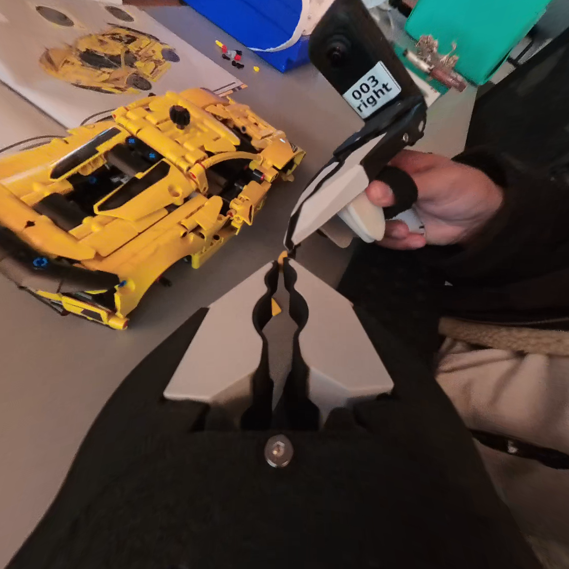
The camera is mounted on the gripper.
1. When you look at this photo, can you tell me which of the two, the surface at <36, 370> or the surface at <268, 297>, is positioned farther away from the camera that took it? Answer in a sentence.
In terms of distance to the camera, between the surface at <36, 370> and the surface at <268, 297> the larger belongs to the surface at <36, 370>.
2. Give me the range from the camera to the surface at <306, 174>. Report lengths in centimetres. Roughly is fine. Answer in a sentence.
Measured from the camera, the surface at <306, 174> is 31 cm away.
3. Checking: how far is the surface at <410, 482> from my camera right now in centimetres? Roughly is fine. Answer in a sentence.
The surface at <410, 482> appears at a camera distance of 5 cm.
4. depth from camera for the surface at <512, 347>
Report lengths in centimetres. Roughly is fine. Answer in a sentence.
Along the camera's viewing axis, the surface at <512, 347> is 23 cm out.
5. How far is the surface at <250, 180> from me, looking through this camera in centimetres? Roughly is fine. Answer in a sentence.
In this image, the depth of the surface at <250, 180> is roughly 22 cm.
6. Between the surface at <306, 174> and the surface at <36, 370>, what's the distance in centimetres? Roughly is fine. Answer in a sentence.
The surface at <306, 174> and the surface at <36, 370> sit about 31 cm from each other.
